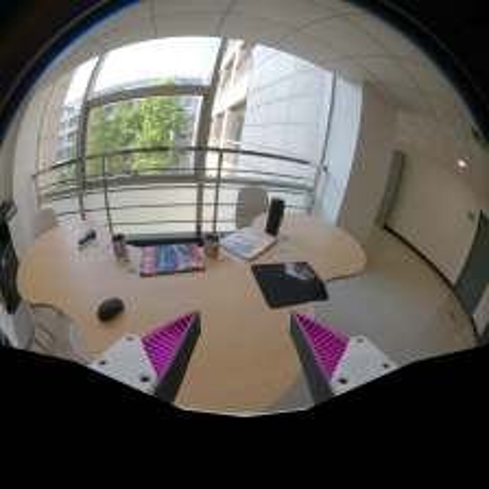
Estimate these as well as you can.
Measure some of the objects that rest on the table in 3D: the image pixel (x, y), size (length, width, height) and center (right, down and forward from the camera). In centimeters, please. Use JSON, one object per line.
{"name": "black computer mouse", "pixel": [112, 306], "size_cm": [10.4, 5.2, 3.4], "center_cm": [-43.7, 21.6, 47.9]}

